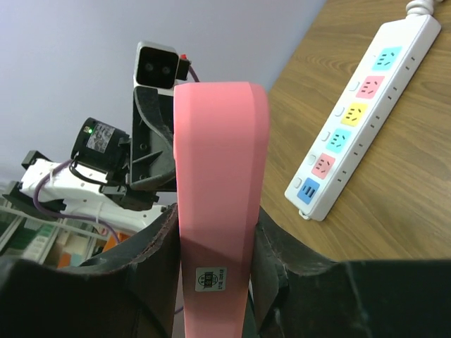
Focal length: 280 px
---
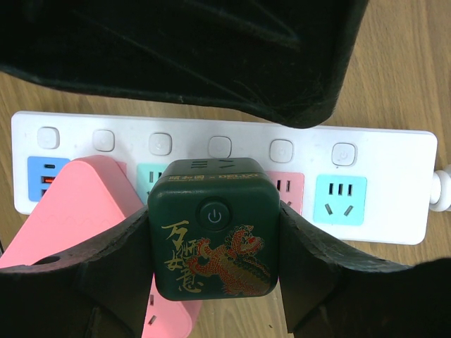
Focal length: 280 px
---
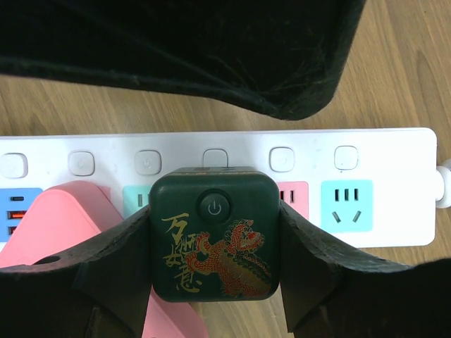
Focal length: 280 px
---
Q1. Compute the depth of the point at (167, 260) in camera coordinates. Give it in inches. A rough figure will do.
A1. 5 inches.

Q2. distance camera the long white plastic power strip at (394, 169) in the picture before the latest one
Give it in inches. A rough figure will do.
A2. 7 inches.

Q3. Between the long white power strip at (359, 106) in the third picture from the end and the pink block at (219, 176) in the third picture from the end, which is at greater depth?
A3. The long white power strip.

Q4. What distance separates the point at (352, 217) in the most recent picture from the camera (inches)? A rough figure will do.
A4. 7 inches.

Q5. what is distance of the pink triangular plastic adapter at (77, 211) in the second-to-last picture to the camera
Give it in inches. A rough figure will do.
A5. 7 inches.

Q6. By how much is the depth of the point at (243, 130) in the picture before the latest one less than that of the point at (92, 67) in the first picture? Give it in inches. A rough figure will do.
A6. 19 inches.

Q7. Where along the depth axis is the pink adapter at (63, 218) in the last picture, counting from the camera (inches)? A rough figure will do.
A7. 6 inches.

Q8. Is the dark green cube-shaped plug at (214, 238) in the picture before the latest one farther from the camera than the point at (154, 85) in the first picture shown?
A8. No.

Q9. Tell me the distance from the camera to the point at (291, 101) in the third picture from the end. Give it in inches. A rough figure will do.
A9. 24 inches.

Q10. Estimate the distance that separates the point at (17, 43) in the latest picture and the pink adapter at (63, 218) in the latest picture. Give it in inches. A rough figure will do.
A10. 5 inches.

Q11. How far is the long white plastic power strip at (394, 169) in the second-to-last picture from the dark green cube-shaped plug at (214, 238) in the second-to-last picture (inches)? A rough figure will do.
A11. 5 inches.

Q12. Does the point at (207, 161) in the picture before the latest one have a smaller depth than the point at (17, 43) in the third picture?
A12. No.

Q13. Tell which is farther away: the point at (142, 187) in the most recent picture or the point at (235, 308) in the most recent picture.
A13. The point at (235, 308) in the most recent picture.

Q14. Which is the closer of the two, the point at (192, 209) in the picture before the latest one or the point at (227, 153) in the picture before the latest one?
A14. The point at (192, 209) in the picture before the latest one.

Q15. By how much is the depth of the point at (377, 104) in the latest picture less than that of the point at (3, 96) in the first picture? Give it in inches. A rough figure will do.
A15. 18 inches.

